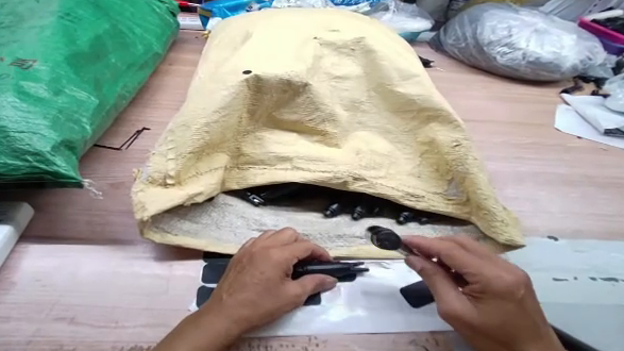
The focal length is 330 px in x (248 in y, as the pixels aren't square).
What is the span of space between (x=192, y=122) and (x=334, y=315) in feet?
1.009

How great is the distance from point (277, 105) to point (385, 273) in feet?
0.961

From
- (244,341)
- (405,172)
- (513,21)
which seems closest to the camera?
(244,341)

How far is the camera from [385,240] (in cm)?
31.4

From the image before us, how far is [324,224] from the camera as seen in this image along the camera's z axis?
43.2cm

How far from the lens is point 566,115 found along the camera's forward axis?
2.571 feet

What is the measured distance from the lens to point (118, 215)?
15.57 inches

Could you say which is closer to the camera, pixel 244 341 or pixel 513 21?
pixel 244 341

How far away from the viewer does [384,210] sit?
0.463 m

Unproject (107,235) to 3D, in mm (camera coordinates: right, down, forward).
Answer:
(-239, 92, 381)

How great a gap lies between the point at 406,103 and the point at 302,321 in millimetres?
369

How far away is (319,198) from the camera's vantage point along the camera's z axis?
461 millimetres

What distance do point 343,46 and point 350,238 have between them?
0.352 m

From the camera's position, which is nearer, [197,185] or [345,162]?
[197,185]

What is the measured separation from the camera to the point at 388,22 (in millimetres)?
902

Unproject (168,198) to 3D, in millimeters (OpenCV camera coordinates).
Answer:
(-149, 30, 337)

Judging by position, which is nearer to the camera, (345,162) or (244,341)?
(244,341)

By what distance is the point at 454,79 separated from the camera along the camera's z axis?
0.906m

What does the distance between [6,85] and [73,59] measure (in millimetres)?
112

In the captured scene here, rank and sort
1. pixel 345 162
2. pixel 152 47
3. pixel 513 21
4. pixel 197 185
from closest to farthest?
pixel 197 185 → pixel 345 162 → pixel 152 47 → pixel 513 21

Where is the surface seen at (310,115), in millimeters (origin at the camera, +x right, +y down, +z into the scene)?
(-3, -108, 434)

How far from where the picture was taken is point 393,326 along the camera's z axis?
359mm

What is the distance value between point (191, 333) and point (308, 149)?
0.900 feet
